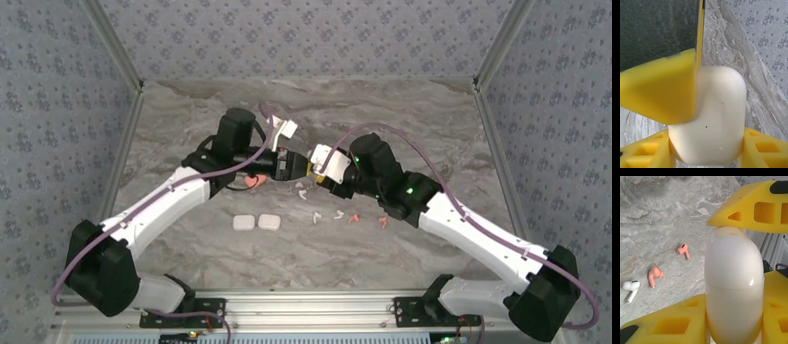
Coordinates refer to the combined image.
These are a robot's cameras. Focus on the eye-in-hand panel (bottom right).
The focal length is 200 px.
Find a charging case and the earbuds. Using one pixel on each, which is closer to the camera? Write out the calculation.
Charging case: at (733, 297), depth: about 6.4 cm
Earbuds: at (631, 288), depth: about 28.5 cm
Compare the depths: 6.4 < 28.5
Answer: charging case
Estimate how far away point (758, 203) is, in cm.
10.6
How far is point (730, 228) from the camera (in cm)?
8.9
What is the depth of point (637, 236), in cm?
32.7
